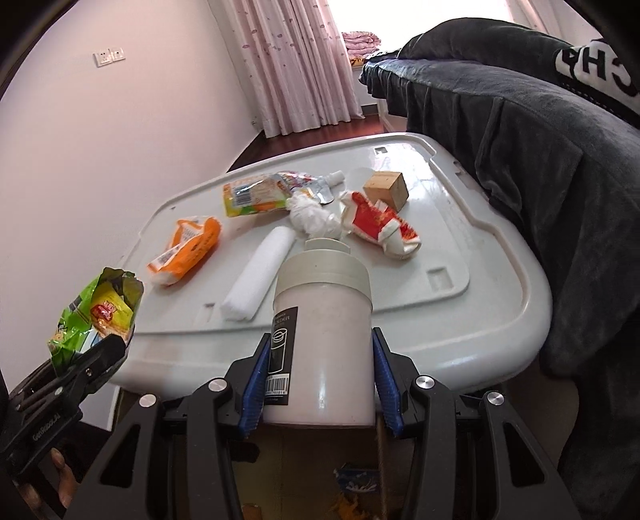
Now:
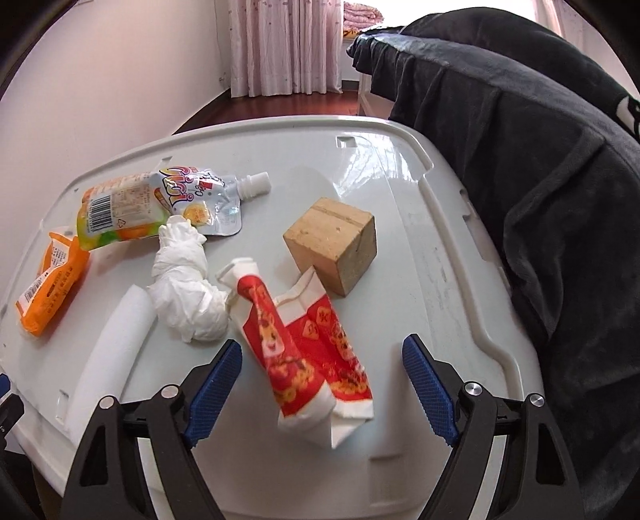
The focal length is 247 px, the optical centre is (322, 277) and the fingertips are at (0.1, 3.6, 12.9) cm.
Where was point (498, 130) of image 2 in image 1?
[465, 119]
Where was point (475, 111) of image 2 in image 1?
[450, 112]
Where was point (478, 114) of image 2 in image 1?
[452, 113]
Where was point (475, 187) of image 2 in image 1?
[463, 158]
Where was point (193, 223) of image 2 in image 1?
[307, 196]
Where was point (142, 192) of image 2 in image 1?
[269, 183]
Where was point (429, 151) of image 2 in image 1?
[433, 145]
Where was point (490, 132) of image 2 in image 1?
[461, 122]
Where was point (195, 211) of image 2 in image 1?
[305, 192]
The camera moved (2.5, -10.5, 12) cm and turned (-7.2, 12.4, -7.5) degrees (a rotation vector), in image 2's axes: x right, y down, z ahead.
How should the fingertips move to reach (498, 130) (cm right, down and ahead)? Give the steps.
In image 1: (465, 119)
Lens distortion: too large to triangulate
Depth ≈ 13.9 cm
Right of the camera ≈ 14.8 cm
Down from the camera ≈ -12.4 cm
Offset = (right, down, depth) - fingertips = (14.8, -12.4, 13.9) - (0.1, 3.6, 12.9) = (14.7, -16.0, 1.0) cm
Between the fingers? no
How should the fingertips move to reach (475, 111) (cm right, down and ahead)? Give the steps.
In image 1: (450, 112)
Lens distortion: too large to triangulate
Depth ≈ 15.8 cm
Right of the camera ≈ 14.3 cm
Down from the camera ≈ -15.6 cm
Offset = (right, down, depth) - fingertips = (14.3, -15.6, 15.8) - (0.1, 3.6, 12.9) = (14.2, -19.2, 2.9) cm
Between the fingers? no
